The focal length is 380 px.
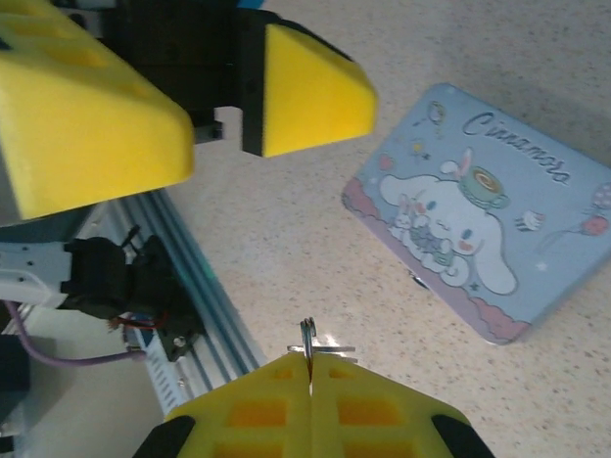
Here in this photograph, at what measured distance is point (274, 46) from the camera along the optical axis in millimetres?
160

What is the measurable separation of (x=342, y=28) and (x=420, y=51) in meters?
0.13

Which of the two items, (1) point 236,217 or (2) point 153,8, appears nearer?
(2) point 153,8

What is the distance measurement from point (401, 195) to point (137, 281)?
0.35m

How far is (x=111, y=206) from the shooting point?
0.72m

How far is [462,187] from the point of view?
10.90 inches

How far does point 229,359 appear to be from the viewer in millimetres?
458

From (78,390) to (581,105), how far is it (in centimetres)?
77.3

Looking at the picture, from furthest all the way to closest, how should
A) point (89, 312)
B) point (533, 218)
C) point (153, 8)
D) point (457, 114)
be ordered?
point (89, 312), point (457, 114), point (533, 218), point (153, 8)

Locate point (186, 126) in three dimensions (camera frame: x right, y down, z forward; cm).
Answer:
(-2.5, -2.1, 8.0)

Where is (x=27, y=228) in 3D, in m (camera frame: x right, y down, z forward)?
(-0.517, -0.001, 0.708)

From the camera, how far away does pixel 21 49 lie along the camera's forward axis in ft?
0.24

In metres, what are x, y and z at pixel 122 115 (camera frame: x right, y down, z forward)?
(-0.036, -0.022, 0.075)

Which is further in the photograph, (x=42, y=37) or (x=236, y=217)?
(x=236, y=217)

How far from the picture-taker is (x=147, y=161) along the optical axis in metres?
0.08

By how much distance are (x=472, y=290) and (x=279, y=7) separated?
52.6 centimetres

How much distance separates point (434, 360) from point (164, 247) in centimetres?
42.5

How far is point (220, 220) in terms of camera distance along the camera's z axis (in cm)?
53.2

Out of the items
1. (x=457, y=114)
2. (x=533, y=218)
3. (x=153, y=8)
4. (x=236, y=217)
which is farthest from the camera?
(x=236, y=217)

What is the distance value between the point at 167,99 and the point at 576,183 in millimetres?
252

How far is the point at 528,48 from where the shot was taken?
35.1 cm

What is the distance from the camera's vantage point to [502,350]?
0.30 meters
